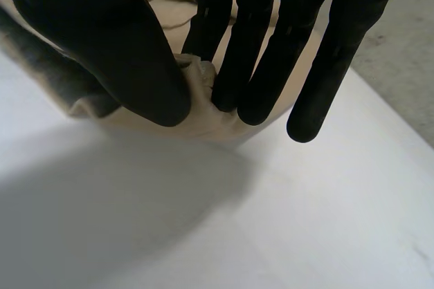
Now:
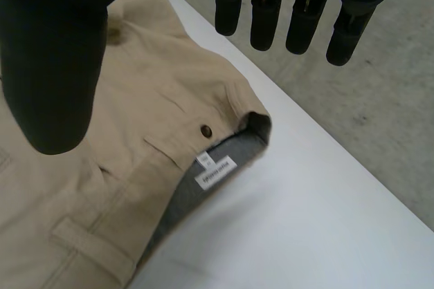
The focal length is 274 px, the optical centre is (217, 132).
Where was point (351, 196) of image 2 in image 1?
[364, 116]
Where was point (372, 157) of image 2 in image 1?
[384, 80]
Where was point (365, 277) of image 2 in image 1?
[379, 189]
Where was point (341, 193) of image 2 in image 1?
[354, 112]
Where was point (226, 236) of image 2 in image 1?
[246, 144]
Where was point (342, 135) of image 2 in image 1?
[353, 57]
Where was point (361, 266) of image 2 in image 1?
[375, 179]
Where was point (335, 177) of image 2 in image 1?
[348, 97]
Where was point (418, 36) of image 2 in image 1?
out of view
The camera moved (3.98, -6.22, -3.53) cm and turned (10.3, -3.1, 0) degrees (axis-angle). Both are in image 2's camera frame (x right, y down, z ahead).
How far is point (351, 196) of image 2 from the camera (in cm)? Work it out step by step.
Match in image 1: (364, 116)
Lens distortion: small
Without the rotation = (364, 116) rotated by (-10.3, 3.1, 0) degrees = (385, 166)
Disparity in x = 385 - 351 = 34 px
Pixels from centre = 385 - 217 = 168 px
Depth = (focal length × move right - pixels from centre × move ahead) / disparity = (274 × 3.98 - 168 × (-3.53)) / 34 = (1090.52 - (-593.04)) / 34 = 1683.56 / 34 = 49.5 cm
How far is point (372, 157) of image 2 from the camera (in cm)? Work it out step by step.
Match in image 1: (384, 80)
Lens distortion: small
Without the rotation = (384, 80) rotated by (-10.3, 3.1, 0) degrees = (402, 129)
Disparity in x = 402 - 372 = 30 px
Pixels from centre = 402 - 217 = 185 px
Depth = (focal length × move right - pixels from centre × move ahead) / disparity = (274 × 3.98 - 185 × (-3.53)) / 30 = (1090.52 - (-653.05)) / 30 = 1743.57 / 30 = 58.1 cm
